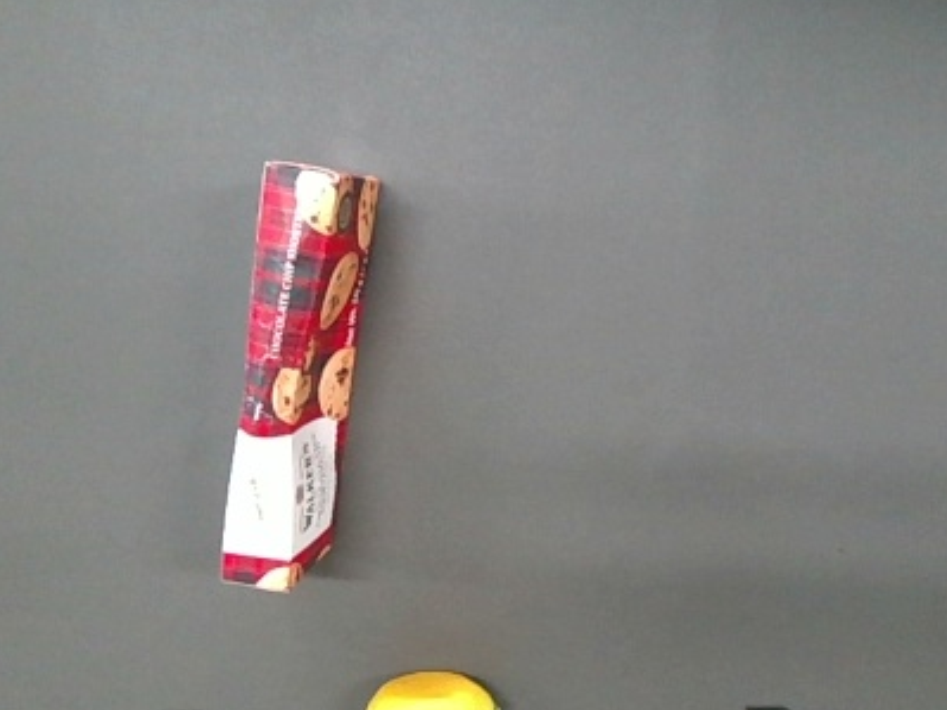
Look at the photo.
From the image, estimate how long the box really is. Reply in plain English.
Roughly 227 mm.
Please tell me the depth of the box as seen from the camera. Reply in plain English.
The depth is 466 mm.
